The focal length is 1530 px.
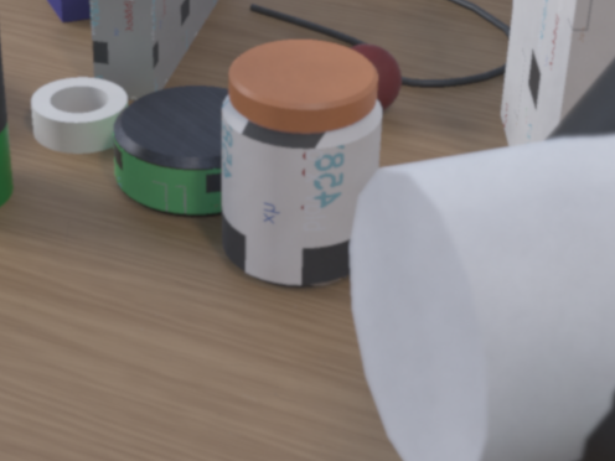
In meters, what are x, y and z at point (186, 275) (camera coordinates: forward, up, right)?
(0.730, -0.022, -0.058)

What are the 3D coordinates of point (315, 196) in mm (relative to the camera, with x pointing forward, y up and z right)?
(690, 15, 4)

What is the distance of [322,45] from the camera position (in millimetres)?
719

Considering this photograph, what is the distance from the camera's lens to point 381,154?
0.833m

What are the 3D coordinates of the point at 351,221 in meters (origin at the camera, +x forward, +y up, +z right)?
(0.707, 0.004, 0.020)

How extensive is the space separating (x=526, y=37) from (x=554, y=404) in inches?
22.63

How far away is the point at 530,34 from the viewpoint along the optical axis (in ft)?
2.576

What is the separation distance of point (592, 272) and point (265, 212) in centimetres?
46.2

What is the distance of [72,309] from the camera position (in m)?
0.704

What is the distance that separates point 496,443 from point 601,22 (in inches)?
18.40

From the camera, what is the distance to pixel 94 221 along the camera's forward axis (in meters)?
0.768

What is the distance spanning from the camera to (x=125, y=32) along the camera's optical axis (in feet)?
2.799

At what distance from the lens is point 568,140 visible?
0.267 metres

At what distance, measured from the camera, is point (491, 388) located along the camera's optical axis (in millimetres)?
235

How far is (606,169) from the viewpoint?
253 millimetres
